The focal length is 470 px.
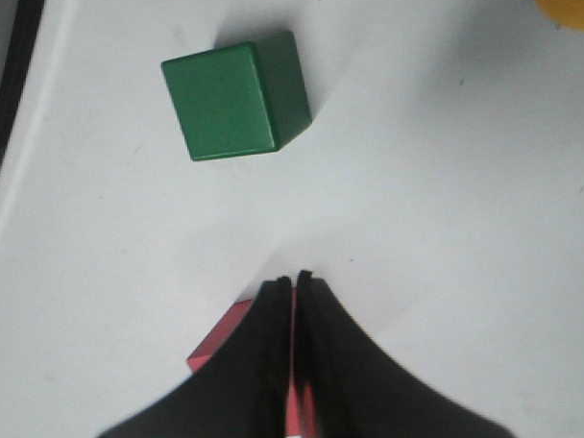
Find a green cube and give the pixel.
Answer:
[236,100]

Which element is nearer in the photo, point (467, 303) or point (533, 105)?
point (533, 105)

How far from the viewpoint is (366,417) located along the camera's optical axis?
0.207ft

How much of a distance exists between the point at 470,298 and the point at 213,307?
0.17 metres

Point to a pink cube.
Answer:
[206,350]

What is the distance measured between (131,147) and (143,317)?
0.13m

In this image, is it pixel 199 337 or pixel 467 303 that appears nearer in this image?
pixel 467 303

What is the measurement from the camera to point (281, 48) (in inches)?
8.62

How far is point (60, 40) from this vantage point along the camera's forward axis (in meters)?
0.29

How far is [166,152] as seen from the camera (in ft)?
0.96

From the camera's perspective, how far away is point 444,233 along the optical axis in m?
0.25

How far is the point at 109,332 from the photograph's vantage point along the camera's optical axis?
38.3cm

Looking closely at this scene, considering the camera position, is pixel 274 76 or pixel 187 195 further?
pixel 187 195

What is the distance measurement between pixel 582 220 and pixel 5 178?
383mm

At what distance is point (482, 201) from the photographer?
237 millimetres

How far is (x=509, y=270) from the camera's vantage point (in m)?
0.25

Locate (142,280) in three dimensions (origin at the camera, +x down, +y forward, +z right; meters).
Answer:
(0.045, 0.346, -0.109)

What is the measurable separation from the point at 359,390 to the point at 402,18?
190 millimetres

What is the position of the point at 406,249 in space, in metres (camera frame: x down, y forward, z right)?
(0.016, 0.259, 0.063)
